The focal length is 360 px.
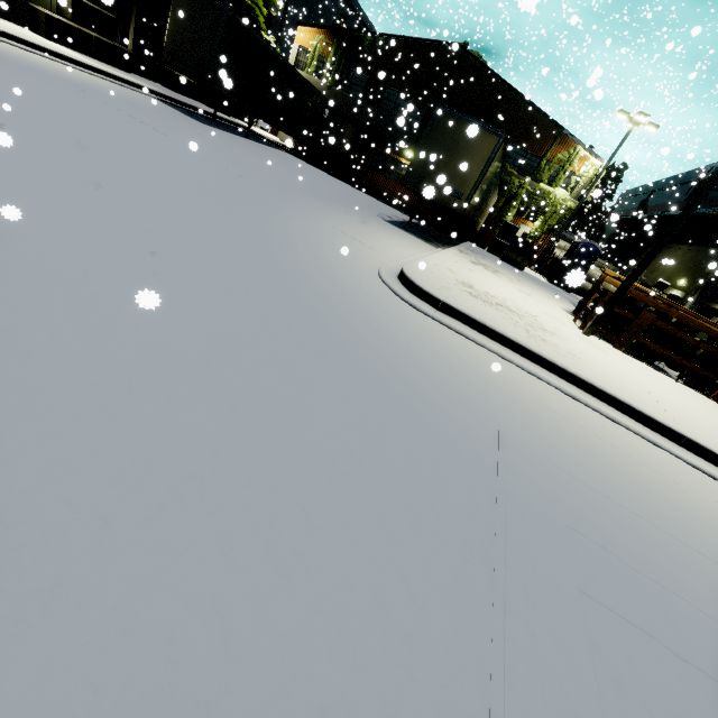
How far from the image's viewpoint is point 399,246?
35.0 feet

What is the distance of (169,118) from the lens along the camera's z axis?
42.0ft

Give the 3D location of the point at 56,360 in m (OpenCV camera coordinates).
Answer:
(-1.77, 0.01, 2.10)

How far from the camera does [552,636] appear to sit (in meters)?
1.96

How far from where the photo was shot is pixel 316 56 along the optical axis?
27.1 m

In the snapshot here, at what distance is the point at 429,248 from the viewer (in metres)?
12.9

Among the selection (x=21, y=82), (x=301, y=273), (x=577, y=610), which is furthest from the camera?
(x=21, y=82)

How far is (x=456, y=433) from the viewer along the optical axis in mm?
3277

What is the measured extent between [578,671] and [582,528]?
1.24 metres

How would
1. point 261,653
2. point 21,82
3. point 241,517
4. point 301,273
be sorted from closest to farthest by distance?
point 261,653 → point 241,517 → point 301,273 → point 21,82

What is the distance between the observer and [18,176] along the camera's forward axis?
12.8 feet

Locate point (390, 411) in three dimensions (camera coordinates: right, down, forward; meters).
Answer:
(0.28, 0.45, 3.12)

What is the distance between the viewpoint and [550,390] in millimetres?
5375

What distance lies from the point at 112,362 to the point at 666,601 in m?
4.16

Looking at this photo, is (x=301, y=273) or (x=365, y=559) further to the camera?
(x=301, y=273)

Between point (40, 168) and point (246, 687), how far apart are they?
18.8ft

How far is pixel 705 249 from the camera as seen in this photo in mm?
20453

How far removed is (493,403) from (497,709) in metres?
2.95

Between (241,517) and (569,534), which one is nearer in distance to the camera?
(241,517)

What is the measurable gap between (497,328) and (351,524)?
15.9ft

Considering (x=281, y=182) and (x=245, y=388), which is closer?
(x=245, y=388)

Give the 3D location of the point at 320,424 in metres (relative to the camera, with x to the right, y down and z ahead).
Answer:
(-0.28, 0.47, 2.59)

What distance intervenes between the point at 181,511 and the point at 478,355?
180 inches
